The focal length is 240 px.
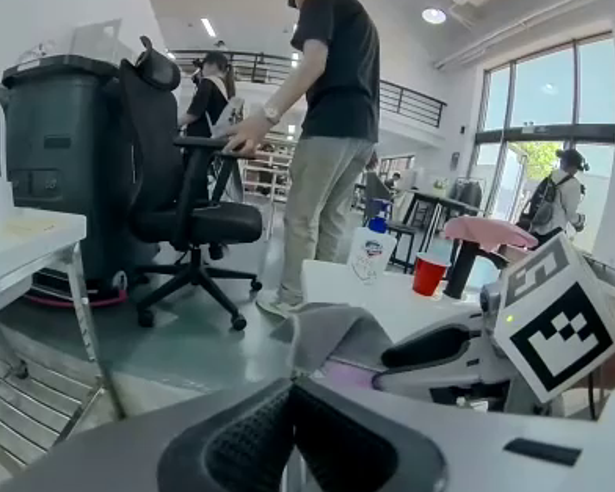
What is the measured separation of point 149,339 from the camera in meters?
0.76

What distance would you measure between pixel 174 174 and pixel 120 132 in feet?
1.02

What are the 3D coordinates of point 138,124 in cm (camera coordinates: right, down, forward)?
(-60.7, -45.8, 69.7)

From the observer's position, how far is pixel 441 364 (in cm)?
16.0

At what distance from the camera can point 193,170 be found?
67.5 centimetres

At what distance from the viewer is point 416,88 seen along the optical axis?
535.9 centimetres

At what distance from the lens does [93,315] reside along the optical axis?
0.76 m

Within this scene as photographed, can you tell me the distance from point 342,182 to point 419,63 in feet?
21.87

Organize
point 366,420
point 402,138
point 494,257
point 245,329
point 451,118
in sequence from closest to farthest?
point 366,420, point 494,257, point 245,329, point 451,118, point 402,138

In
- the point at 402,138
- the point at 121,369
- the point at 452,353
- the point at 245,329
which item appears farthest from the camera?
the point at 402,138

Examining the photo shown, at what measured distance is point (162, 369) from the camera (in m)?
0.66

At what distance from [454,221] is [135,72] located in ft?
3.81

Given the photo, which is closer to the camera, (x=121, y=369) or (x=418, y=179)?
(x=121, y=369)

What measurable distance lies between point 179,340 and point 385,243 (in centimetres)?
84.3

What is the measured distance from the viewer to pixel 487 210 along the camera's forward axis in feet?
14.46

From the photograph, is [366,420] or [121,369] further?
[121,369]

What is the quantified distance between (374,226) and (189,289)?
3.630 ft

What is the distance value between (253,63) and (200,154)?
20.853 ft

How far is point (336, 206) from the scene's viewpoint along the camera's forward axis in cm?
108.0

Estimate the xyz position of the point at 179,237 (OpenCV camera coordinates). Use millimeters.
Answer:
(-448, -34, 764)

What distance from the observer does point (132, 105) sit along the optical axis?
0.66 meters

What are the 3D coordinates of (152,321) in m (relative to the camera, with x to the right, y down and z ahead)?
(-0.645, 0.318, 0.844)

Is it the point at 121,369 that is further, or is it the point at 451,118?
the point at 451,118
